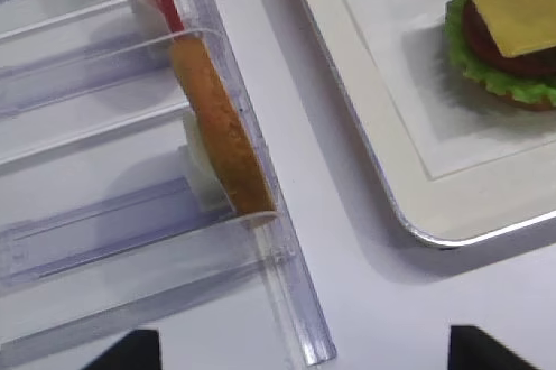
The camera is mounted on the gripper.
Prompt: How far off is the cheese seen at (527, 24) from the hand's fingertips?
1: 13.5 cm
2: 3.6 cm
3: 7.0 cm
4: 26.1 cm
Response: 4

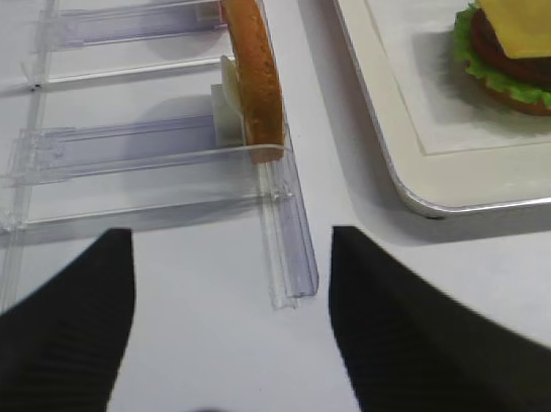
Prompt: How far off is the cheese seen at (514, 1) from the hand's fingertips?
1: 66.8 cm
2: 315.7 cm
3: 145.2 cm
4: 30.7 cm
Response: 4

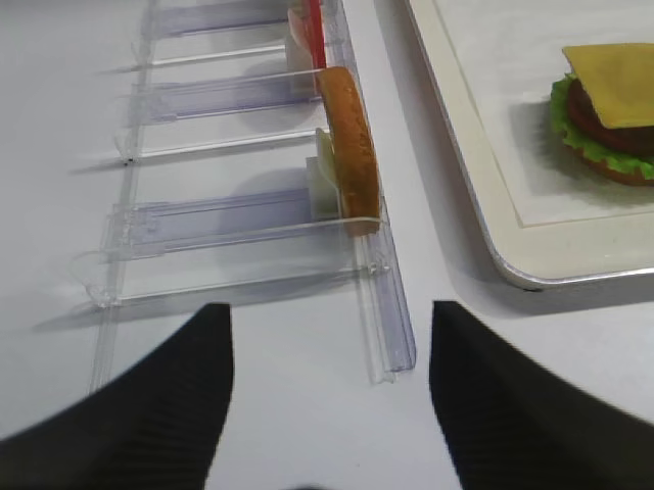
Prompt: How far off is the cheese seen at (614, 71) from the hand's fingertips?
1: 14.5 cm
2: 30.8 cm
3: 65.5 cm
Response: 2

